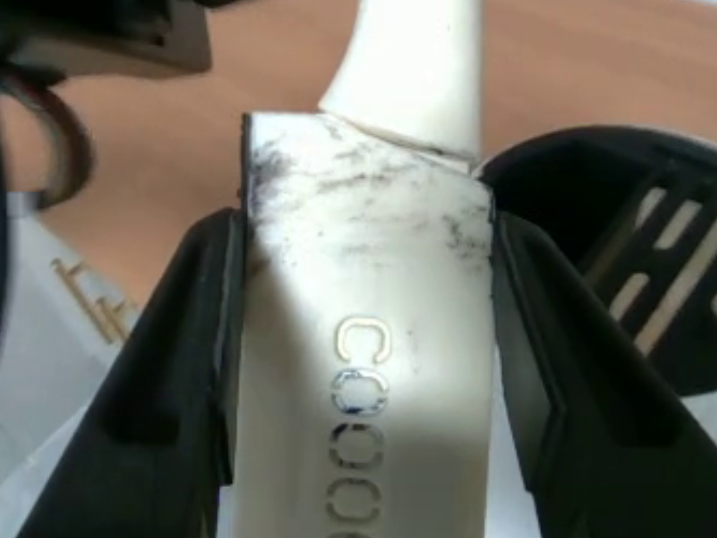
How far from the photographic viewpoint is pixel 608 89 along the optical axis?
609 millimetres

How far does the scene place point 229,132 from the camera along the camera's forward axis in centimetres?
65.0

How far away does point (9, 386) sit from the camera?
1.186m

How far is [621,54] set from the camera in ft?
2.086

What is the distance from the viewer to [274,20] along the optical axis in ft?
2.537

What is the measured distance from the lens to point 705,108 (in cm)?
58.5

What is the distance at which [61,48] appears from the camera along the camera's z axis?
0.159 metres

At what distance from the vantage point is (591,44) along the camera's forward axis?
2.127 ft
